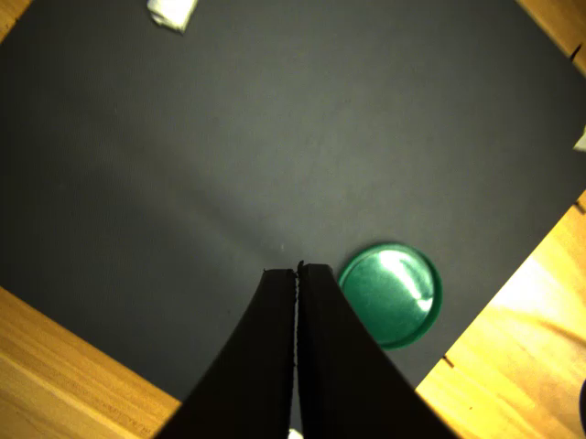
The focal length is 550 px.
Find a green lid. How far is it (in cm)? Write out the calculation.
Location: (391, 283)
Endpoints: (367, 250), (424, 332)
Span in the image = √((424 - 367)² + (332 - 250)²) = 100 px
Actual span ≈ 6.1 cm
Depth = focal length · actual span / span in the image = 550 · 6.1 / 100 = 33.5 cm
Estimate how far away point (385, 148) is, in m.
0.321
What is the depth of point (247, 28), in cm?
30.4
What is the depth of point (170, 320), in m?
0.324
